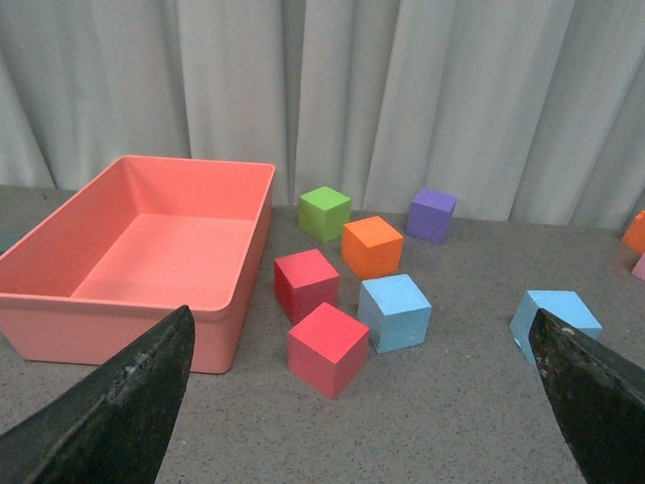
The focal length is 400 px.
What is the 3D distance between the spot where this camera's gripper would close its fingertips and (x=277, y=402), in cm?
32.2

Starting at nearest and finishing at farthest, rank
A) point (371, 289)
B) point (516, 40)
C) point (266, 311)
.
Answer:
point (371, 289), point (266, 311), point (516, 40)

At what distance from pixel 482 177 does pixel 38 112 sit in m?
0.76

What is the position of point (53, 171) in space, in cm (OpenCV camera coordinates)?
(-49.6, -14.0, 73.7)

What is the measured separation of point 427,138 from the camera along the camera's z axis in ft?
2.12

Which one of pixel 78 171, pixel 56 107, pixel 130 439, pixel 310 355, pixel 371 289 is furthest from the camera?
pixel 78 171

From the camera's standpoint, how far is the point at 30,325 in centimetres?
37.6

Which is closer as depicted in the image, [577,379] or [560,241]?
[577,379]

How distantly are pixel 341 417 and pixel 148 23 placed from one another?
1.954 ft

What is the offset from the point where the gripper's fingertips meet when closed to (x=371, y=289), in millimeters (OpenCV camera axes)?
(45, 29, 350)

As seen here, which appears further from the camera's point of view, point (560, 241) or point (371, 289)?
point (560, 241)

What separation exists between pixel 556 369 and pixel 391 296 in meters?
0.36

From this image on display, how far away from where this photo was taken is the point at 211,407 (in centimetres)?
38.2

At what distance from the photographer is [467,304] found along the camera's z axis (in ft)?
1.74

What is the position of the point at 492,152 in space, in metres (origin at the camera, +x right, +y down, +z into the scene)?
(0.277, -0.155, 0.652)

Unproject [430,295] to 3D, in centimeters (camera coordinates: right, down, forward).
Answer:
(14.6, 6.5, 54.1)

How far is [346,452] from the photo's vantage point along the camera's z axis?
0.35m

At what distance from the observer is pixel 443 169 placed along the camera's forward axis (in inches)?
27.11

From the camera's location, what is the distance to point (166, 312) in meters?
0.35

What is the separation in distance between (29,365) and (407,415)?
15.25 inches

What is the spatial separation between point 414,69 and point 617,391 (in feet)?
1.93

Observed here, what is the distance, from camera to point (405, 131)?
2.082ft

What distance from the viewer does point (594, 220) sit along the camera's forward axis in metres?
0.73

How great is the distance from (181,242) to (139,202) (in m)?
0.12

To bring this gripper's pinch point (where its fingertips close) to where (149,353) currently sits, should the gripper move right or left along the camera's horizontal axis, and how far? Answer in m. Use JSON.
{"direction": "left", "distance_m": 0.044}

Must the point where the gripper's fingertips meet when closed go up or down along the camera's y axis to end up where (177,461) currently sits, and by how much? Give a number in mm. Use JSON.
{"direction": "down", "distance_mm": 162}

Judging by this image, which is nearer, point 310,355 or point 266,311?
point 310,355
